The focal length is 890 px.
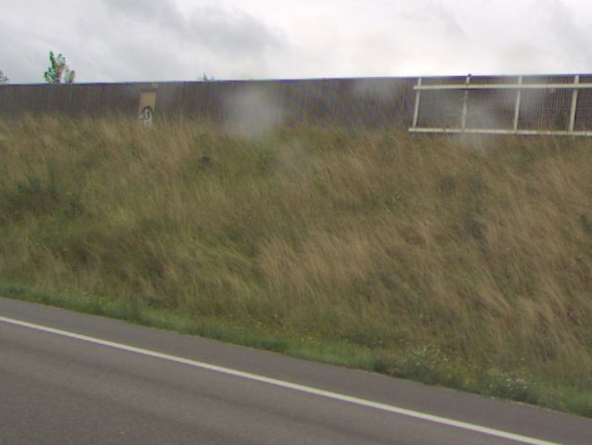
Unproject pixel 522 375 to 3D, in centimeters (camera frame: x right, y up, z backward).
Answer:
(425, -278, -1650)

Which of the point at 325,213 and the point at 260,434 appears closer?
the point at 260,434

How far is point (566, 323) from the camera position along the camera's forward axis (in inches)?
695

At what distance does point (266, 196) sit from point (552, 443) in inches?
814

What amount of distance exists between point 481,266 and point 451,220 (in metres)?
3.05

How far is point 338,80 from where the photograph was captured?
1350 inches

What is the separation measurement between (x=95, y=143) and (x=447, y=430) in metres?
32.5

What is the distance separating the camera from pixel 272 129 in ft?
115

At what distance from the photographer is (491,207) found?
23376 millimetres

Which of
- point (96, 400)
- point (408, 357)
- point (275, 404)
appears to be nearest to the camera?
point (96, 400)

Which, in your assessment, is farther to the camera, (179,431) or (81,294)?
(81,294)

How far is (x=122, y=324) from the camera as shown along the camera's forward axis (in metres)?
18.9

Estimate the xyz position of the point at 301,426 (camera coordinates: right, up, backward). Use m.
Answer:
(0.06, -1.93, -8.93)

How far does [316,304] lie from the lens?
21642 millimetres

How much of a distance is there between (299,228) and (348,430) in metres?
17.2

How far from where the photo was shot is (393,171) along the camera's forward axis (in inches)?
1092

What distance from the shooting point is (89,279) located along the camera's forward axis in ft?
88.9

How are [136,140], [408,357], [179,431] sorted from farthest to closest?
[136,140], [408,357], [179,431]

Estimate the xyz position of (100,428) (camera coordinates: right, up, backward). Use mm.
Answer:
(-1582, -1655, -7947)

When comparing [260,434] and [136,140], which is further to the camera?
[136,140]

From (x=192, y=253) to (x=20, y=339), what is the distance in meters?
12.3

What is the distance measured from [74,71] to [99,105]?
4.56m

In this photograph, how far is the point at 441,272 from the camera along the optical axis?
2108cm
